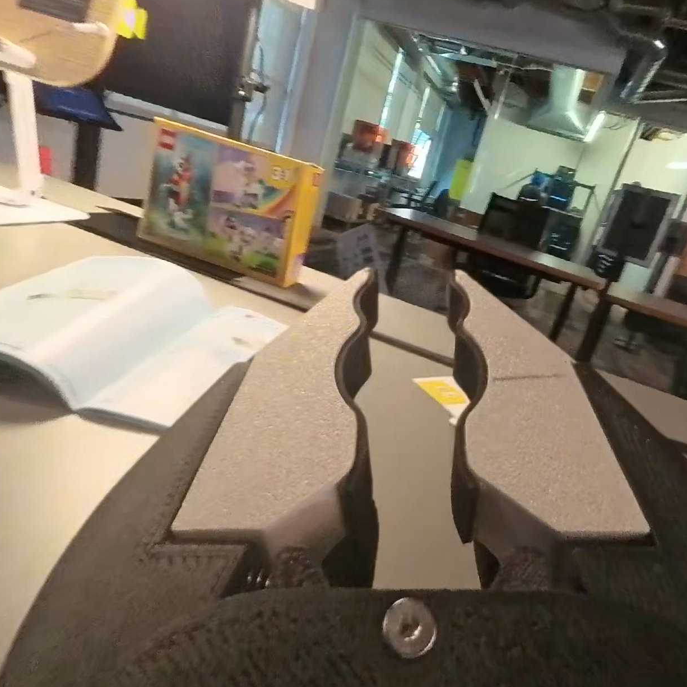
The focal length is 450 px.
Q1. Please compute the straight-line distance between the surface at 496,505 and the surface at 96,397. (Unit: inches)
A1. 10 in

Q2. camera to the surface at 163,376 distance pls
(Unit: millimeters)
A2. 298 mm

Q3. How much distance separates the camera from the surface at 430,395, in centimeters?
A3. 36 cm

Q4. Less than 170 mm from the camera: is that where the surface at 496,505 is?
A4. Yep

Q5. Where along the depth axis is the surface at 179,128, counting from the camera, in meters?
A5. 0.53 m

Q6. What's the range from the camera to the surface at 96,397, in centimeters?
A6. 27 cm

